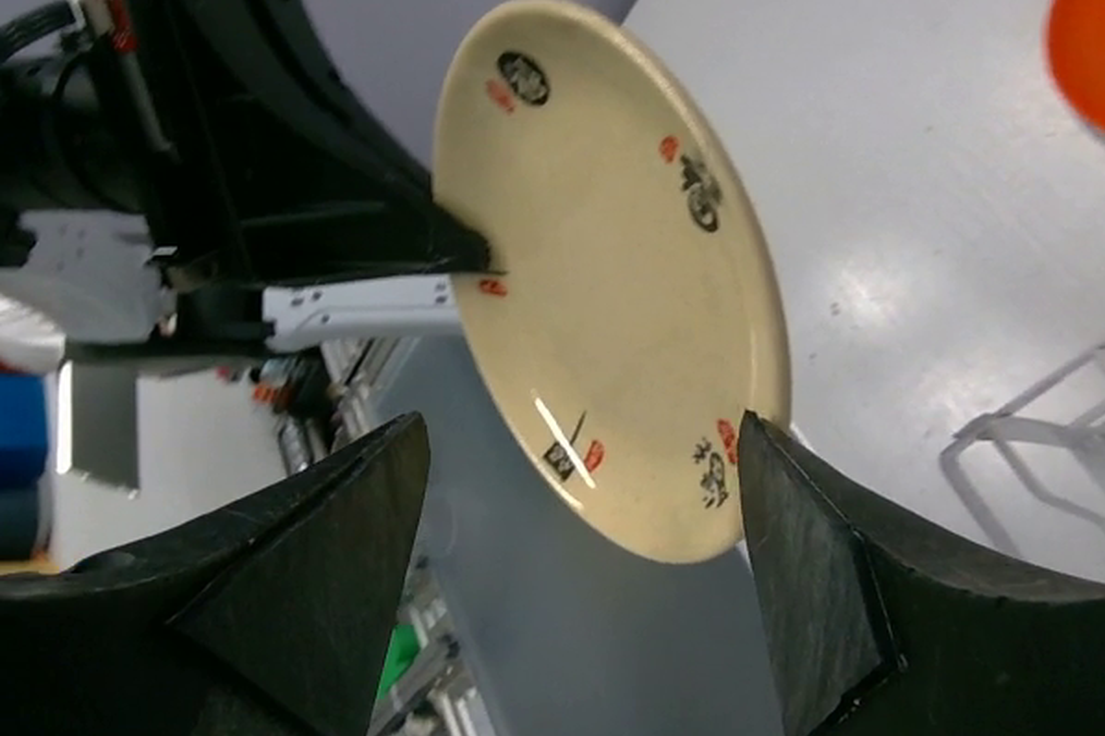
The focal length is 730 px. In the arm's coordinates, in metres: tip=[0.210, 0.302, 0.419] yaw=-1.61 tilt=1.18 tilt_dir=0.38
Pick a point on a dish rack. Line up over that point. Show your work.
Dish rack: pixel (1091, 441)
Spot straight below the gripper: (711, 432)
Error right in the picture ≈ 0.005 m
Error up in the picture ≈ -0.003 m
Picture right, in the arm's axes = (cos(yaw), sin(yaw)) = (cos(-1.61), sin(-1.61)) = (-0.039, -0.999)
Picture up, in the arm's axes = (-sin(yaw), cos(yaw)) = (0.999, -0.039)
Move = error right × picture right + error up × picture up = 0.005 × (-0.039, -0.999) + (-0.003) × (0.999, -0.039) = (-0.003, -0.005) m
Goal = tip + move = (0.210, 0.302) + (-0.003, -0.005) = (0.207, 0.297) m
Length of the move = √((-0.003)² + (-0.005)²) = 0.006 m
Lined up to begin with (within 0.02 m)? 0.006 < 0.02, so yes
